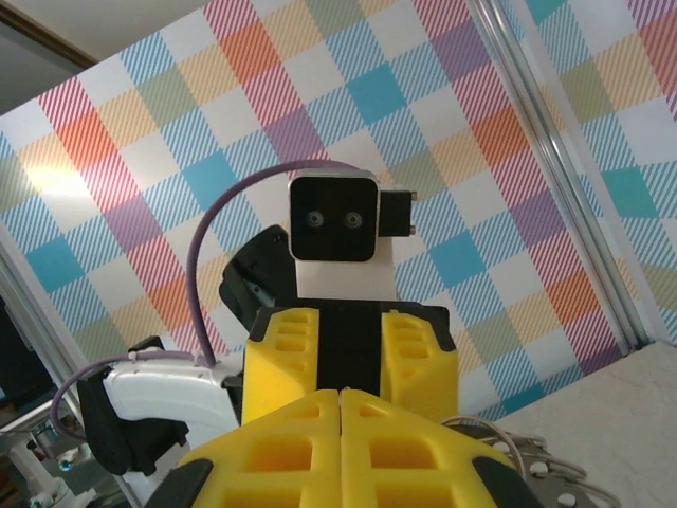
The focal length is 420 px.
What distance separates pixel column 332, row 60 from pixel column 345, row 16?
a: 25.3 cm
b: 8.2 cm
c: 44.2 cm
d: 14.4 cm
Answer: b
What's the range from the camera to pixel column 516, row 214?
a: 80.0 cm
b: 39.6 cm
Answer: a
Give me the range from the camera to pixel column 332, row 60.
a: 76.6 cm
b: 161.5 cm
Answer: a
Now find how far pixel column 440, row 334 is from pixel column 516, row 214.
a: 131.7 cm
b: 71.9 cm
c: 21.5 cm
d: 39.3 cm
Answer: b
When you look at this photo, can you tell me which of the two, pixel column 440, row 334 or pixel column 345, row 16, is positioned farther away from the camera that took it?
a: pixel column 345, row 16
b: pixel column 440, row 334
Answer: a
